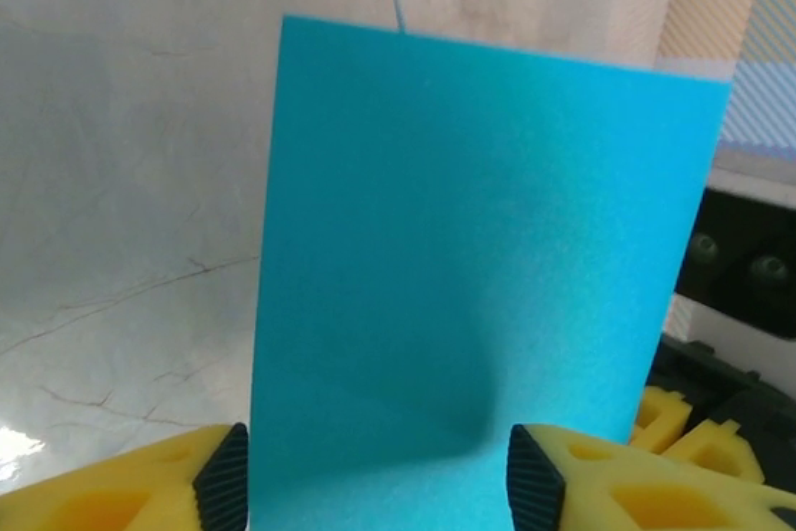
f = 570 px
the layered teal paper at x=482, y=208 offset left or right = 0.7 inches to the right
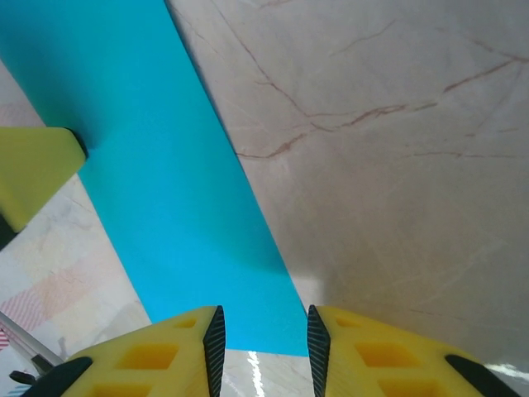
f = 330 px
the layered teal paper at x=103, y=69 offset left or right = 2.1 inches to the left
